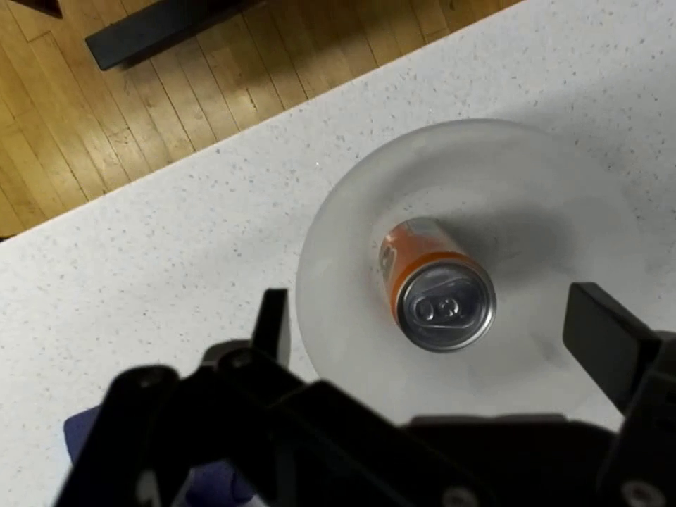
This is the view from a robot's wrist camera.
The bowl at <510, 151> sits 32 cm from the camera.
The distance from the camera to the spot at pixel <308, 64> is 112 cm.
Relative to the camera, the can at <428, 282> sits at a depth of 25 cm.
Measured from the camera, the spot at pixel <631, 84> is 35 cm away.
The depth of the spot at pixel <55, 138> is 116 cm.
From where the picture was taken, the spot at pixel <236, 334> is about 39 cm away.
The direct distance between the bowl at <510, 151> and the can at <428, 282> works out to 12 cm.
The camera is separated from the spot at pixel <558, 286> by 36 cm.
